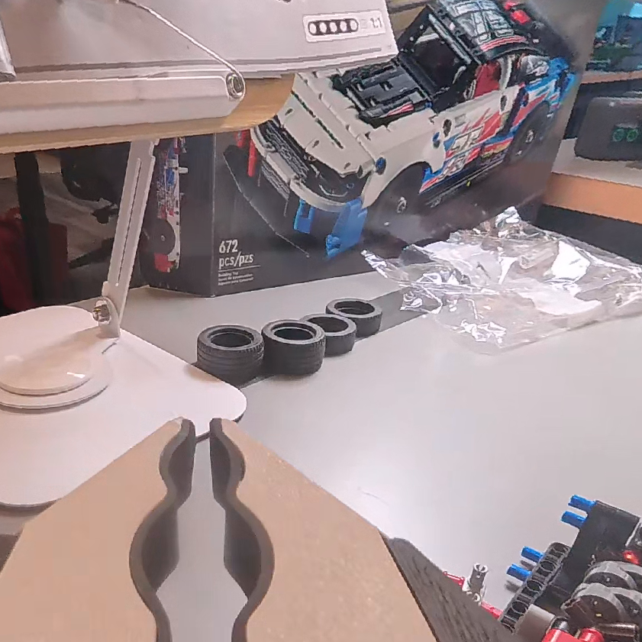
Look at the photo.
For the log: distance between the white stand at (x=43, y=392) and the grey desk at (x=504, y=424) (centimeters)? Just the number.
=> 27.3
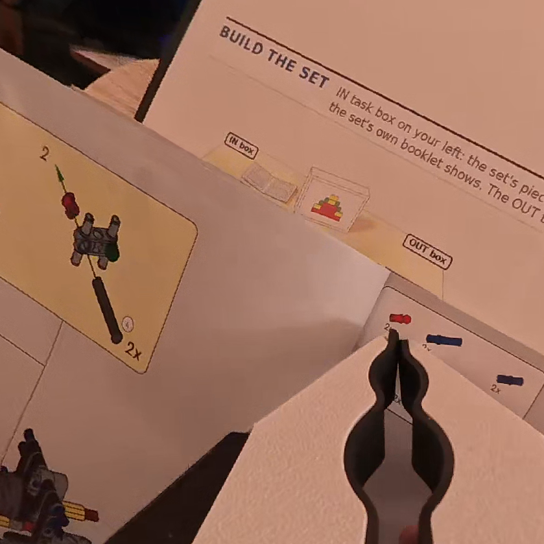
For the log: distance between the spot at (x=156, y=326) and the spot at (x=212, y=39) (centimeters)? Just the number.
=> 10.1
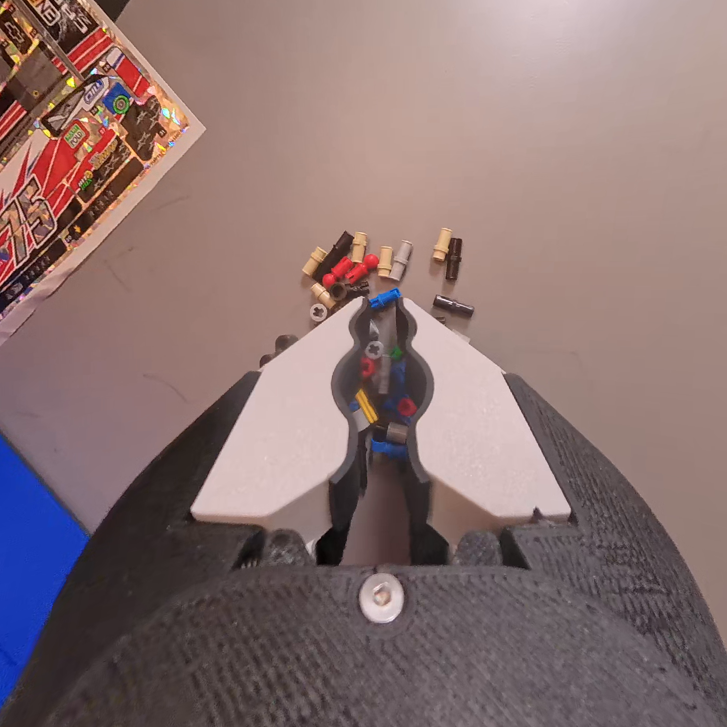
For the log: distance between the blue pin at (x=384, y=298) and the sticker sheet at (x=29, y=120) (centimeters)? Just the number.
=> 19.0
